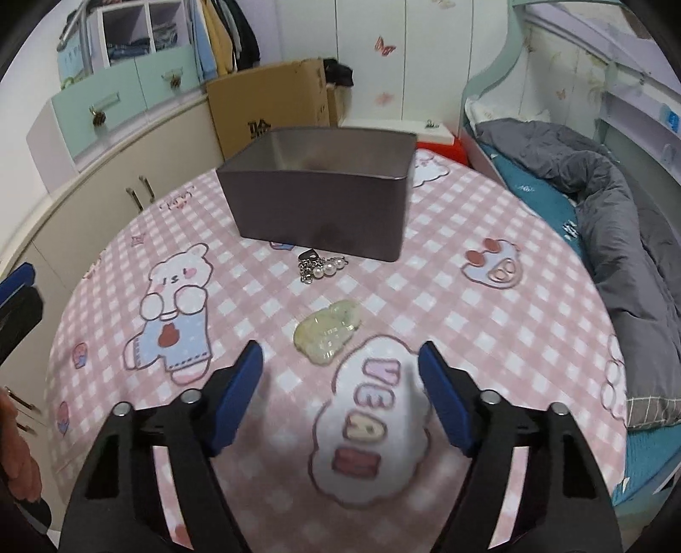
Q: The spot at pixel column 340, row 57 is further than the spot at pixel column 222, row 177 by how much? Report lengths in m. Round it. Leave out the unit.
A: 0.98
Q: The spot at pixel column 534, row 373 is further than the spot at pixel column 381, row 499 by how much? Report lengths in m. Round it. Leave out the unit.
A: 0.03
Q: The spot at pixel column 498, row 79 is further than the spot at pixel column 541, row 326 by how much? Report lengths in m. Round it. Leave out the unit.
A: 0.89
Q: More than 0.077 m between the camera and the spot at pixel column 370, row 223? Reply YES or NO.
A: YES
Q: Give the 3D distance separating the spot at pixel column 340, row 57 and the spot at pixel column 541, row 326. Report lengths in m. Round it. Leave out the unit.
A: 1.68
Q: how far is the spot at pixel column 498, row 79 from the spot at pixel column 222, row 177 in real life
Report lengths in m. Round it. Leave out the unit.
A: 1.75
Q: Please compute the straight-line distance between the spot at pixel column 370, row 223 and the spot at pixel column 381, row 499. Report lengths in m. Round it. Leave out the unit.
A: 0.16
